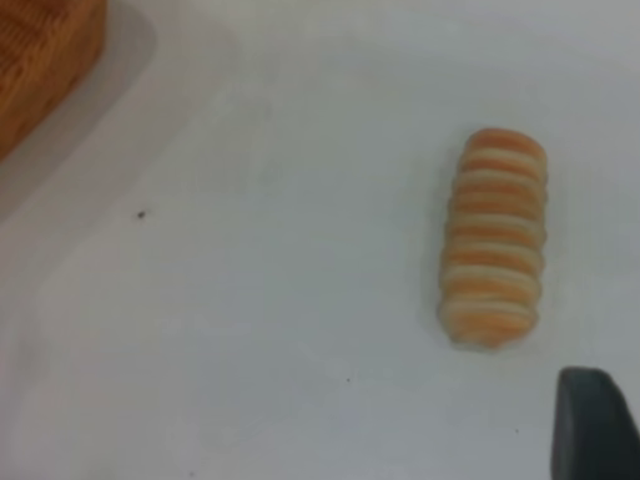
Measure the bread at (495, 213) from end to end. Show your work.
True span ≈ 14.4 cm
Endpoints: (485, 348), (502, 128)
Span in pixels = √((502 − 485)² + (348 − 128)²) = 221 px
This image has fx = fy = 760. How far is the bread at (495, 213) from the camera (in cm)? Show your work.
Distance from the camera = focal length × true span / span in pixels = 760 × 14.4 / 221 = 49.5 cm
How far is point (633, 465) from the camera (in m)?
0.094
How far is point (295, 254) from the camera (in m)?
0.494
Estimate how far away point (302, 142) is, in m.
0.528
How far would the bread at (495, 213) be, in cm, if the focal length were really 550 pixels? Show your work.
Distance from the camera = focal length × true span / span in pixels = 550 × 14.4 / 221 = 35.8 cm
